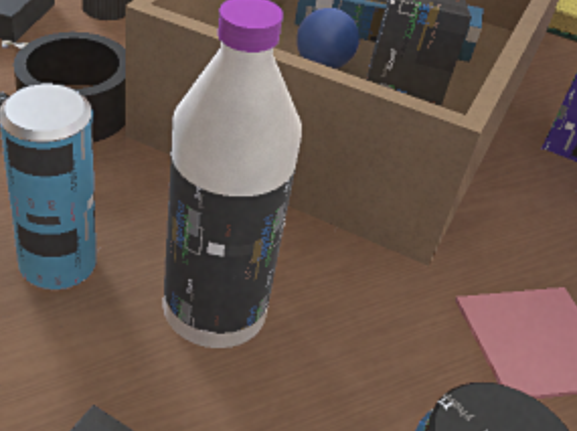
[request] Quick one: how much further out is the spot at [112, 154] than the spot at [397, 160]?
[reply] The spot at [112, 154] is farther from the camera than the spot at [397, 160] by 0.082 meters.
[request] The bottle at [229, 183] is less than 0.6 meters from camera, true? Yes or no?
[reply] yes
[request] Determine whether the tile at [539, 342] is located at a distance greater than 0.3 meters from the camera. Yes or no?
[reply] yes
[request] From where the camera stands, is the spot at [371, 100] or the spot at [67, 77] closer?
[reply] Between the spot at [371, 100] and the spot at [67, 77], the lens is nearest to the spot at [371, 100].
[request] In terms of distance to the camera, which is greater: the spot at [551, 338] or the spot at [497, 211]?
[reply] Comparing the spot at [551, 338] with the spot at [497, 211], the object at greater depth is the spot at [497, 211].
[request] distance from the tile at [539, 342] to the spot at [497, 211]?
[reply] The distance of the tile at [539, 342] from the spot at [497, 211] is about 0.128 meters.
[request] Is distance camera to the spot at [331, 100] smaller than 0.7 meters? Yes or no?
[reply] yes
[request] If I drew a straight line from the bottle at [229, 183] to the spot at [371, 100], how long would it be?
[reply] The vector from the bottle at [229, 183] to the spot at [371, 100] has a length of 0.151 meters.
